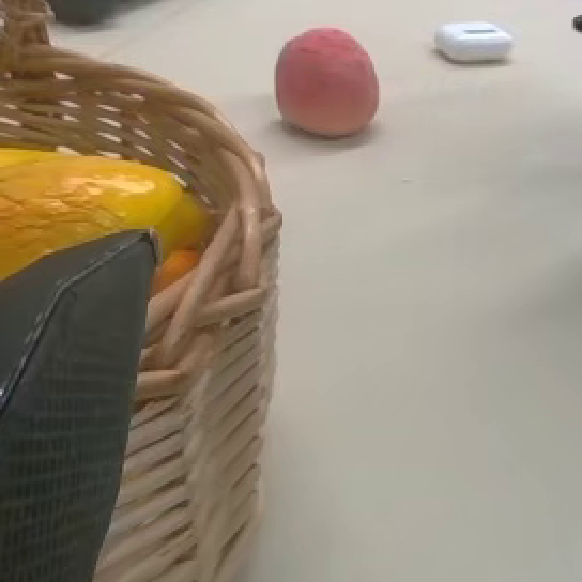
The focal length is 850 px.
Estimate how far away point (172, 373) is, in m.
0.153
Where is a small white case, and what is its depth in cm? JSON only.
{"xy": [476, 43], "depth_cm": 63.0}
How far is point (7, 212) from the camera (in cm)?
21.1
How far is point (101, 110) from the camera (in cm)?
28.7
